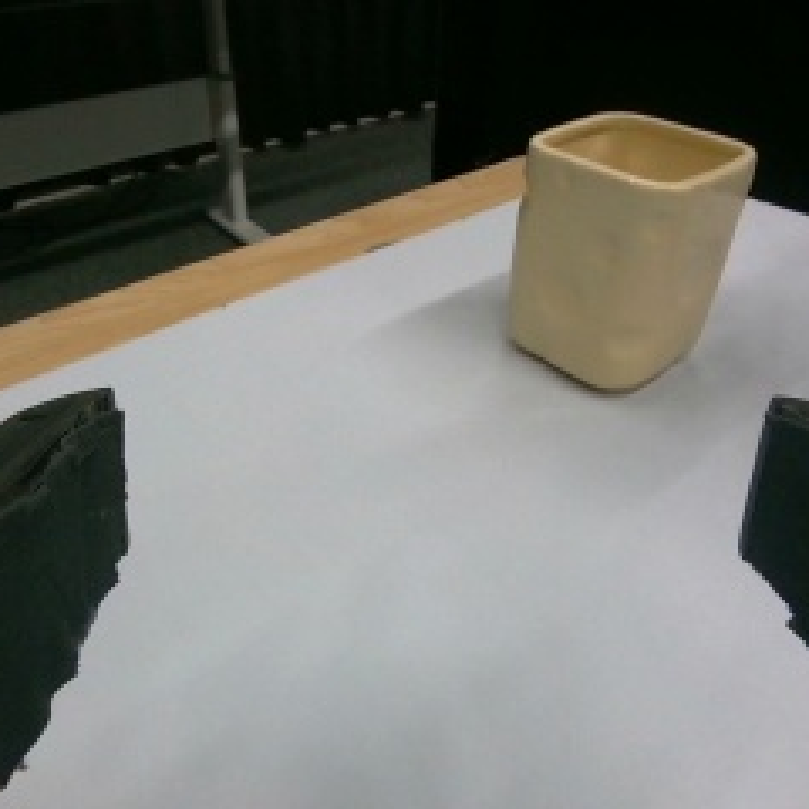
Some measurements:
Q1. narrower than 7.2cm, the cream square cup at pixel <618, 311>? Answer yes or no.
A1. no

